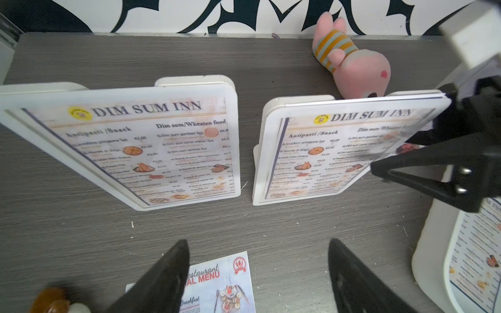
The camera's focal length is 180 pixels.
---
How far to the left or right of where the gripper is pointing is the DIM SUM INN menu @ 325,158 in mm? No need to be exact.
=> 81 mm right.
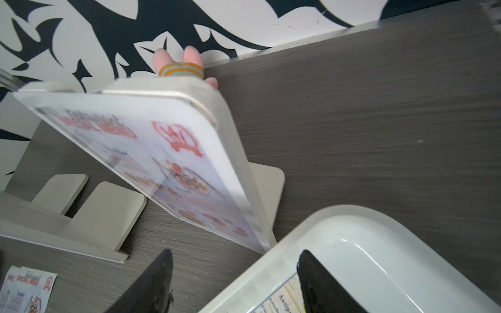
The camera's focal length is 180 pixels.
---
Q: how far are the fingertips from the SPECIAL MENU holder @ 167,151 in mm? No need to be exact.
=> 66 mm.
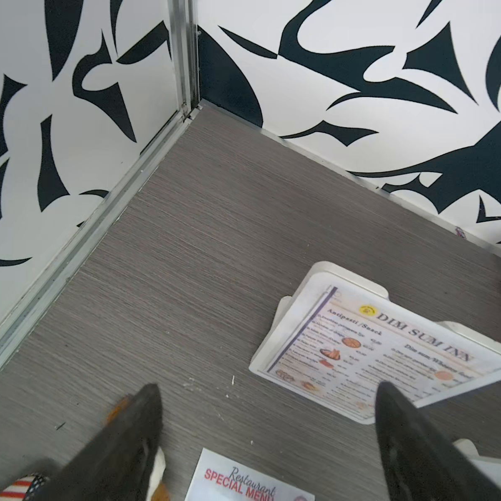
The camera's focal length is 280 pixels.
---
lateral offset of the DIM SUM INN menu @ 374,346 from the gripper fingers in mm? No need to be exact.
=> 96 mm right.
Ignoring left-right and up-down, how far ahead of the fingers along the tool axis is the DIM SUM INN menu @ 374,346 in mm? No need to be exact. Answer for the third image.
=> 114 mm.
